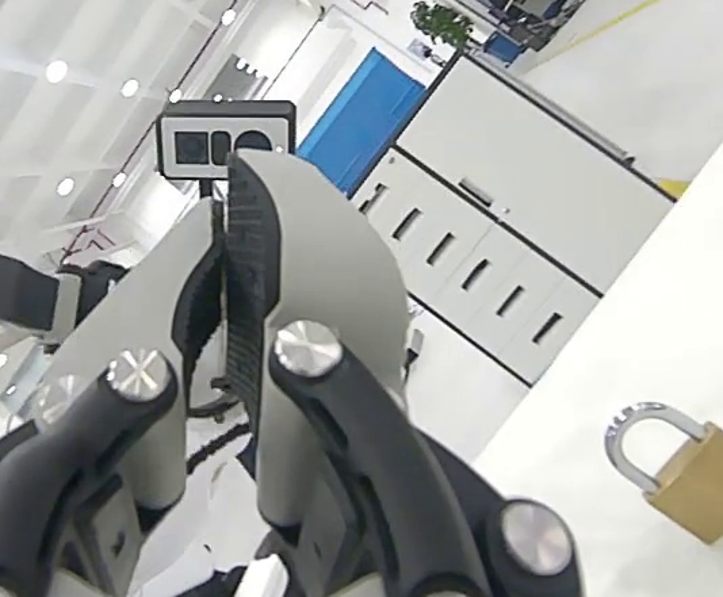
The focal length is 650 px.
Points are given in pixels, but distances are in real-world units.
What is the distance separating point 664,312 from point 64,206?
6.315 meters

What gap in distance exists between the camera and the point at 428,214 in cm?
261.3

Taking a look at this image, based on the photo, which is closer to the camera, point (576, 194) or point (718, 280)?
point (718, 280)

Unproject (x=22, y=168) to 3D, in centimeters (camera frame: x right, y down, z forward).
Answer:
(-287.7, -111.1, 515.6)

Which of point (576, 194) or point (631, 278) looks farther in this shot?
point (576, 194)

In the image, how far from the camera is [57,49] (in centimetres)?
454.0

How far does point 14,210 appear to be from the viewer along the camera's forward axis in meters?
5.382

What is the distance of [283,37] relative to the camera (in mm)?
6375

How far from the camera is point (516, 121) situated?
96.10 inches

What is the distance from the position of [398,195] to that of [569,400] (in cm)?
215.4

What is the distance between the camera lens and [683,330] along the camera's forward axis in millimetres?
449

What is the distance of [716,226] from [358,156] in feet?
7.962

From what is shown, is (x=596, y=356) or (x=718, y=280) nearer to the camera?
(x=718, y=280)

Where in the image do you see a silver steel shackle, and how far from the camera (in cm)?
(616, 437), 32.6 cm

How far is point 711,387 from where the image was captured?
0.396 meters

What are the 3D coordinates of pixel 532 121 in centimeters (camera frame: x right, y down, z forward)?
(62.0, -63.6, 242.8)

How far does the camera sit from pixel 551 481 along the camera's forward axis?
47.7 cm

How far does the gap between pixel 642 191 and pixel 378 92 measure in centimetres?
103.5
